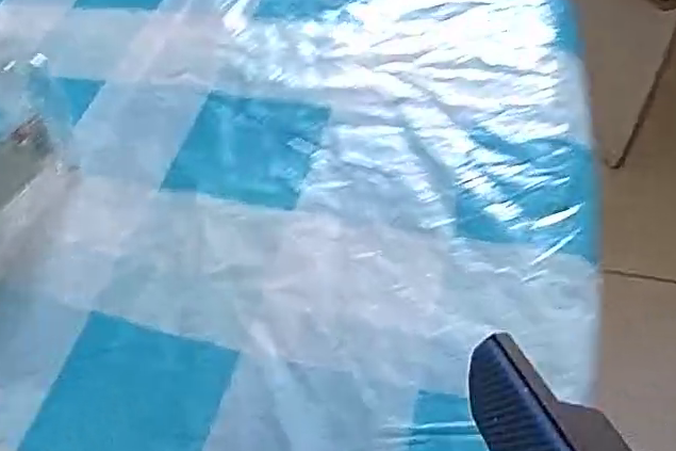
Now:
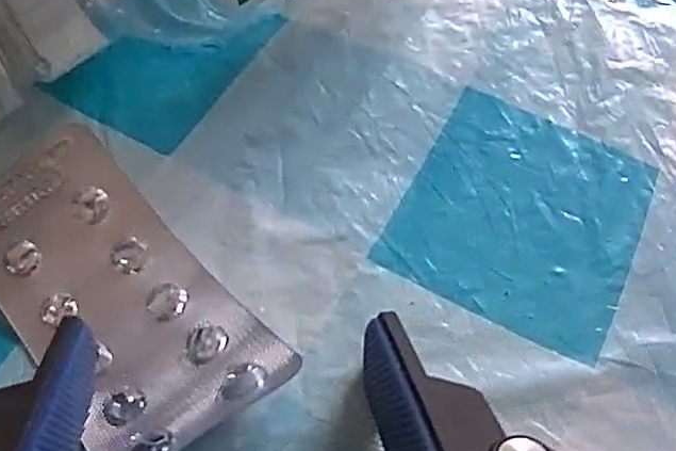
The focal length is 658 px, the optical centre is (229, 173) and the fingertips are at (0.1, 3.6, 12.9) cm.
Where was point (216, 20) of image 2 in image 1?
out of view
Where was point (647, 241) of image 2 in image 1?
[225, 411]
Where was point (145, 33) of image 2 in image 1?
out of view
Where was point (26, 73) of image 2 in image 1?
out of view
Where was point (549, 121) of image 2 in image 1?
[153, 328]
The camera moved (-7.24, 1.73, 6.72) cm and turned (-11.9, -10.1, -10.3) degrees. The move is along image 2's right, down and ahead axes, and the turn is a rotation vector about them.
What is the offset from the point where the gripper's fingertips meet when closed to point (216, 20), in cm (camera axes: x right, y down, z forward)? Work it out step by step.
Same point in image 1: out of view, so can't triangulate
Estimated depth ≈ 17.0 cm
Right of the camera = (x - centre x) · depth / focal length = (216 - 229) · 17.0 / 658 = -0.3 cm
Down from the camera = (y - centre y) · depth / focal length = (20 - 173) · 17.0 / 658 = -4.0 cm
Offset = (right, down, depth) - fingertips = (-0.3, -4.0, 17.0) - (0.1, 3.6, 12.9) = (-0.4, -7.6, 4.1) cm
Is that point where the fingertips would close? no
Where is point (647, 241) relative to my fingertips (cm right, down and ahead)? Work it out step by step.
Same point in image 1: (225, 411)
Lens distortion: too large to triangulate
Estimated depth ≈ 12.7 cm
Right of the camera ≈ 9.5 cm
Down from the camera ≈ 1.5 cm
Offset = (right, down, depth) - fingertips = (9.5, 1.5, 12.7) - (0.1, 3.6, 12.9) = (9.4, -2.1, -0.2) cm
Is that point where the fingertips would close? no
